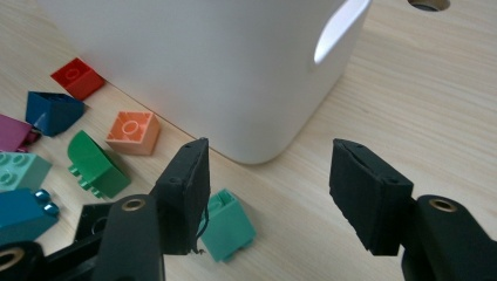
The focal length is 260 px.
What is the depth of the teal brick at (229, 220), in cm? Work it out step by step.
Physical size: about 3.1 cm
Edge pixels: (202, 239), (244, 211)
Size in pixels = sqrt((244 - 202)^2 + (239 - 211)^2) = 50 px
Distance = focal length * physical size / size in pixels = 260 * 3.1 / 50 = 16.1 cm
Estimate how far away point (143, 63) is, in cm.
17.3
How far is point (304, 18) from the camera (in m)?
0.106
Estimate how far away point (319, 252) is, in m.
0.170
